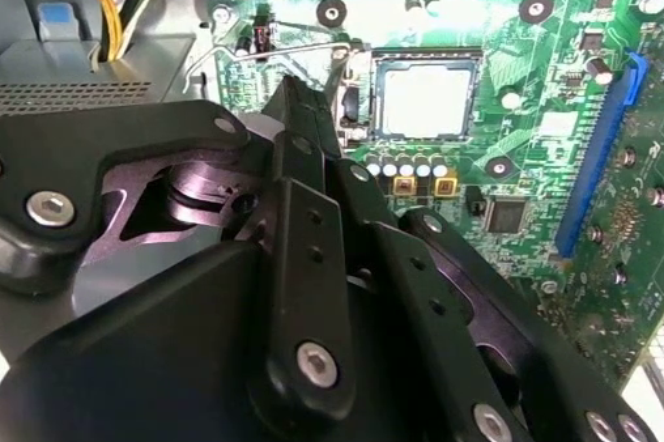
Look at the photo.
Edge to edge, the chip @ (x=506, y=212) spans 1.6 centimeters.
